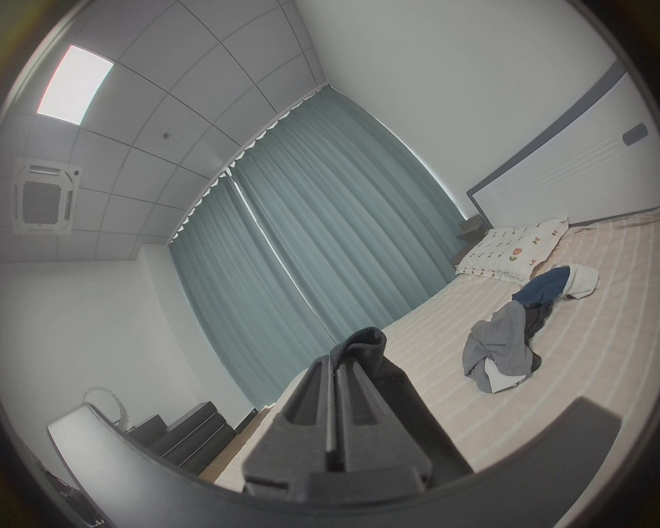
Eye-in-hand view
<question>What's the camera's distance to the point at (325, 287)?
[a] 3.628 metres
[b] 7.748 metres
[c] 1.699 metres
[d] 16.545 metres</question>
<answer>[c] 1.699 metres</answer>
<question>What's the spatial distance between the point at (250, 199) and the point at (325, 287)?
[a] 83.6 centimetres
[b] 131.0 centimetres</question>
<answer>[b] 131.0 centimetres</answer>
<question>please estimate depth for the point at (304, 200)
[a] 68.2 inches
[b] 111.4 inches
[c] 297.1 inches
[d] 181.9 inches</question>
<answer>[a] 68.2 inches</answer>
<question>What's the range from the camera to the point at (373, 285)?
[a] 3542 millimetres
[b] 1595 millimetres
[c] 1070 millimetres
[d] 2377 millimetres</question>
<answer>[b] 1595 millimetres</answer>
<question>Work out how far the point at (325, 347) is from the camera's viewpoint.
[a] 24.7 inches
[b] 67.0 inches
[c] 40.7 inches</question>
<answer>[b] 67.0 inches</answer>
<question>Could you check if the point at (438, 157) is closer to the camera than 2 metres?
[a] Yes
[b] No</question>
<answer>[a] Yes</answer>
